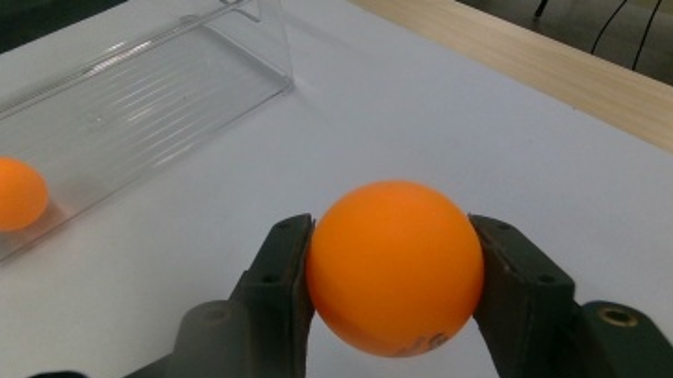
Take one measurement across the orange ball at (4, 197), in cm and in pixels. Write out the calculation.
Physical span ≈ 3.8 cm
Endpoints: (4, 158), (4, 230)
Span in pixels = 230 - 158 = 72 px
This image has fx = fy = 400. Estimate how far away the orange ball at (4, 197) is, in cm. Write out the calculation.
Depth = focal length · physical span / span in pixels = 400 · 3.8 / 72 = 21.1 cm
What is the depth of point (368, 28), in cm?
34.3
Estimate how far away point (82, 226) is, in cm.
23.7
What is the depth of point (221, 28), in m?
0.345
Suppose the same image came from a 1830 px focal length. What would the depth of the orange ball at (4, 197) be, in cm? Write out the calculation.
Depth = focal length · physical span / span in pixels = 1830 · 3.8 / 72 = 96.6 cm
